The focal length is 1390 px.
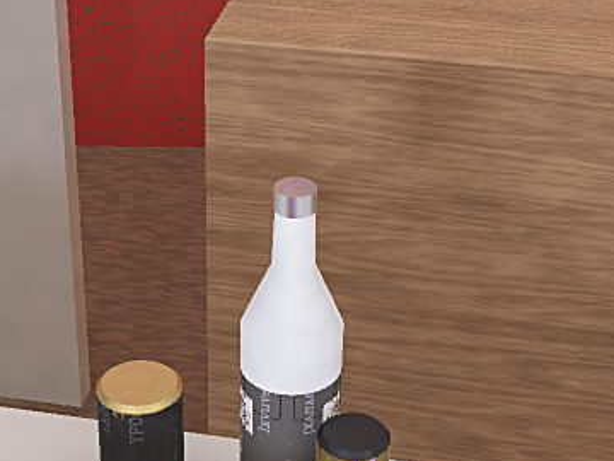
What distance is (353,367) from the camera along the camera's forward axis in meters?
2.048

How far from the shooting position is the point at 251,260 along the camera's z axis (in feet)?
6.516

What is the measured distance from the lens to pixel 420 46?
71.45 inches

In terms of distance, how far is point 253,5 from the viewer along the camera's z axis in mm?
1925

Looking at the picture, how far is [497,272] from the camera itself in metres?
1.925

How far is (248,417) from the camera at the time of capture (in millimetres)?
1045

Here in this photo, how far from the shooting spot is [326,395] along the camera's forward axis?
1028 mm

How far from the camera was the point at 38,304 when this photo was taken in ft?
8.082

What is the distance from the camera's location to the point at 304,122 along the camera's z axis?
6.109ft
